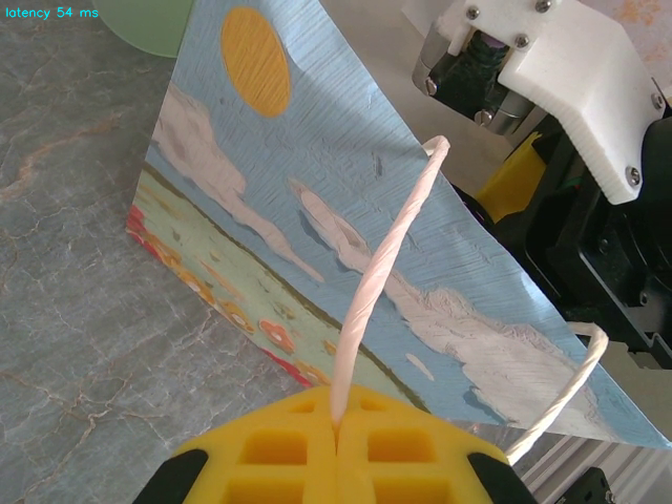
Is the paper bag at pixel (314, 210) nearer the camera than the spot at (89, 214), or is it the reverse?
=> the paper bag at pixel (314, 210)
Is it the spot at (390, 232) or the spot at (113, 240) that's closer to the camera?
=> the spot at (390, 232)
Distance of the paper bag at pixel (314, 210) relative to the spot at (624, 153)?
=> around 92 millimeters
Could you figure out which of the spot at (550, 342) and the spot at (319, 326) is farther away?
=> the spot at (319, 326)
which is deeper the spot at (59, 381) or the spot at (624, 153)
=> the spot at (59, 381)
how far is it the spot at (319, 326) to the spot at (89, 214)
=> around 211 millimeters
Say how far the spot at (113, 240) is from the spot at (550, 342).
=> around 300 millimeters
